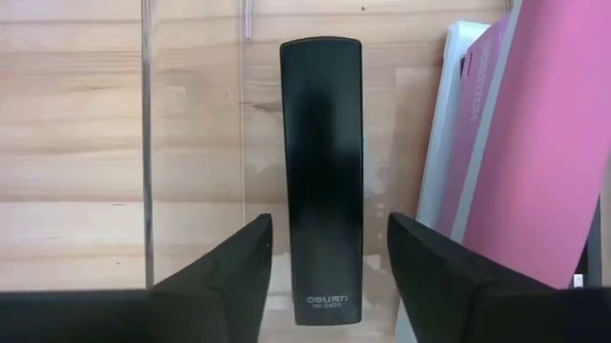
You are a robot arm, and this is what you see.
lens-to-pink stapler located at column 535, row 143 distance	94 mm
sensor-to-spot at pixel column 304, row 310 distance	116 mm
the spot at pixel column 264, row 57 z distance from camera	166 mm
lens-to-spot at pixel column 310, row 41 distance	106 mm
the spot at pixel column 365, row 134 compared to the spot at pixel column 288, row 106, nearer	the spot at pixel column 288, row 106
